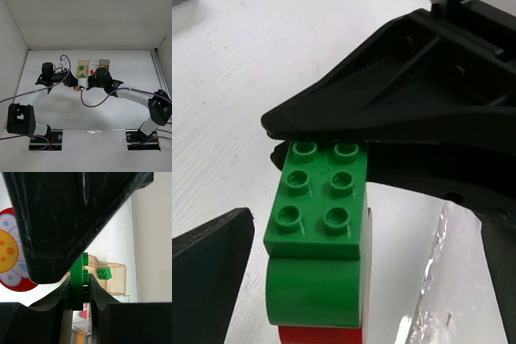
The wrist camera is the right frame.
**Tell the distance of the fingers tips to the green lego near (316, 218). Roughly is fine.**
About 3 cm

